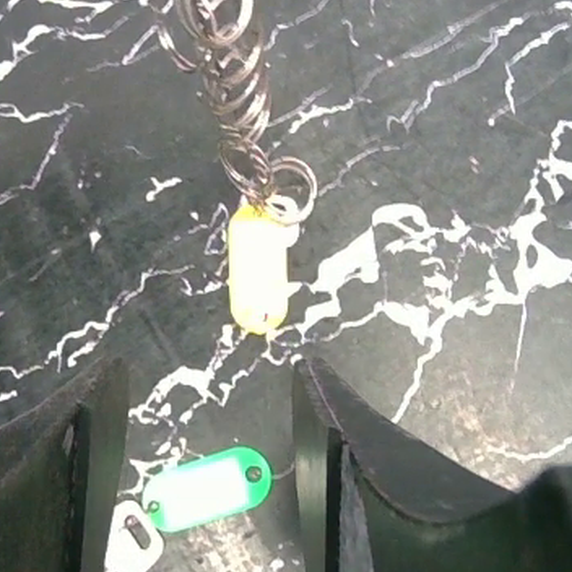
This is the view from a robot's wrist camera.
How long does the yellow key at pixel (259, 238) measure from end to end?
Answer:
47 millimeters
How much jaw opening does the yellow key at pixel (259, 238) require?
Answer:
22 millimeters
